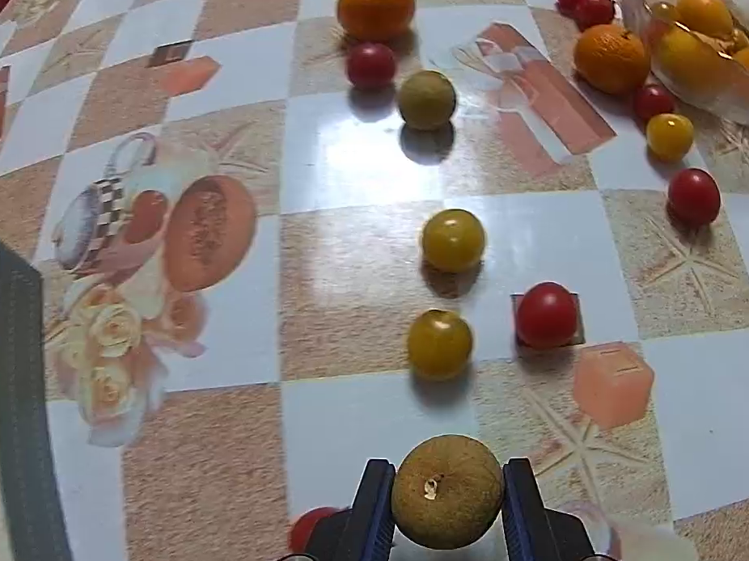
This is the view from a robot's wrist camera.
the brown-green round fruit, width I'd estimate 25 mm.
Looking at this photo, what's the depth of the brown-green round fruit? Somewhere near 103 mm.
